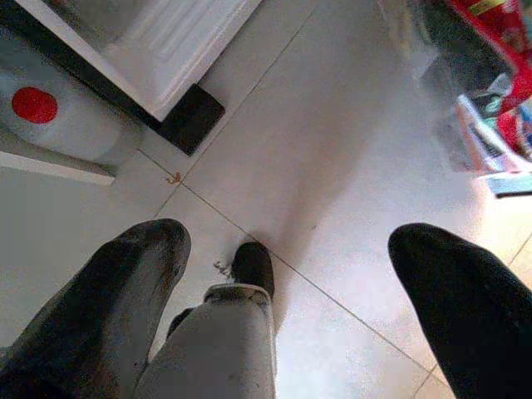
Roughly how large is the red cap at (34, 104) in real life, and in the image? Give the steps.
True size ~ 4.0 cm
Edge pixels: (28, 120), (41, 90)
Apparent size = sqrt((41 - 28)**2 + (120 - 90)**2) = 33 px
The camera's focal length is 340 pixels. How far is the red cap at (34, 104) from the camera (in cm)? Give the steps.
Distance from the camera = focal length * true size / apparent size = 340 * 4.0 / 33 = 41.2 cm
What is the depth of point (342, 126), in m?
0.618
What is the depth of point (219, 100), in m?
0.623
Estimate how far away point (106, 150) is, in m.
0.530
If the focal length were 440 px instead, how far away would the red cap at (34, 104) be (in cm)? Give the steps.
Distance from the camera = focal length * true size / apparent size = 440 * 4.0 / 33 = 53.3 cm
